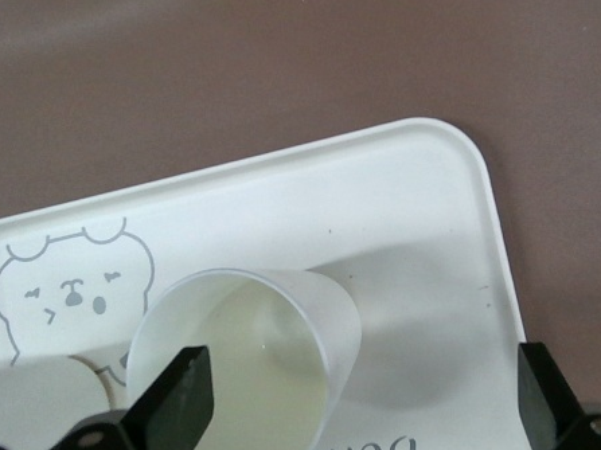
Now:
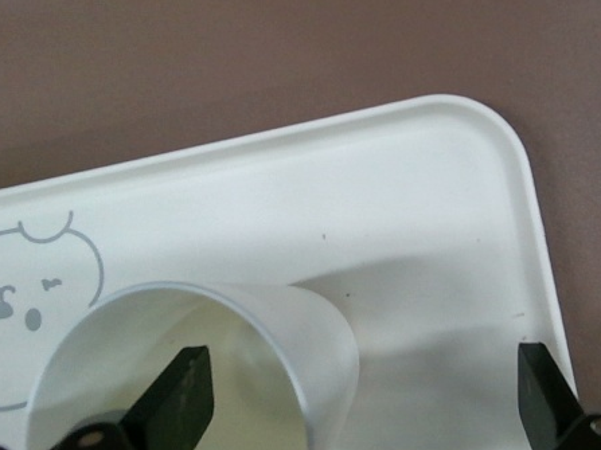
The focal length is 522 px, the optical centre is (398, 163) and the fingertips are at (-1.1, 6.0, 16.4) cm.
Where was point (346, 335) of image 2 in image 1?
[351, 307]
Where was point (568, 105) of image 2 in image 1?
[519, 121]
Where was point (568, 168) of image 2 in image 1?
[520, 171]
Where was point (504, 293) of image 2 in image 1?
[472, 271]
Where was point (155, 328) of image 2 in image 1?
[206, 306]
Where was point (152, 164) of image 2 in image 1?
[188, 179]
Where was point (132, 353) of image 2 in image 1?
[189, 327]
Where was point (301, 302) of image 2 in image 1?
[316, 283]
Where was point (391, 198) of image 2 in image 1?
[382, 199]
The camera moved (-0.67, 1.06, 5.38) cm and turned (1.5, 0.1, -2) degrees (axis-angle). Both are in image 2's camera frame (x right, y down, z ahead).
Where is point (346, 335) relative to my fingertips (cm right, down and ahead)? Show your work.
Same point in image 1: (351, 307)
Lens distortion: small
Corrected for the turn = (351, 307) rotated by (-1.5, -0.1, 2) degrees = (344, 320)
Disparity in y = 320 - 335 = -15 px
Pixels from centre = 320 - 163 = 157 px
Depth = (focal length * move down - pixels from centre * move ahead) / disparity = (522 * 1.06 - 157 * 5.38) / (-15) = (553.32 - 844.66) / (-15) = -291.34 / (-15) = 19.4 cm
Right of the camera = (x - centre x) * depth / focal length = (346 - 398) * 19.4 / 522 = -1.9 cm
Down from the camera = (y - centre y) * depth / focal length = (335 - 163) * 19.4 / 522 = 6.4 cm
Offset = (right, down, depth) - fingertips = (-1.9, 6.4, 19.4) - (-1.1, 6.0, 16.4) = (-0.8, 0.4, 3.0) cm
Would closing now pinch that exact spot? no
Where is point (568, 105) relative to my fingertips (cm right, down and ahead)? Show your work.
Same point in image 1: (519, 121)
Lens distortion: small
Corrected for the turn = (519, 121) rotated by (-1.5, -0.1, 2) degrees = (519, 139)
Disparity in x = 519 - 568 = -49 px
Pixels from centre = 519 - 398 = 121 px
Depth = (focal length * move right - pixels from centre * move ahead) / disparity = (522 * (-0.67) - 121 * 5.38) / (-49) = (-349.74 - 650.98) / (-49) = -1000.72 / (-49) = 20.4 cm
Right of the camera = (x - centre x) * depth / focal length = (568 - 398) * 20.4 / 522 = 6.6 cm
Down from the camera = (y - centre y) * depth / focal length = (105 - 163) * 20.4 / 522 = -2.3 cm
Offset = (right, down, depth) - fingertips = (6.6, -2.3, 20.4) - (-1.1, 6.0, 16.4) = (7.7, -8.3, 4.0) cm
Would closing now pinch that exact spot? no
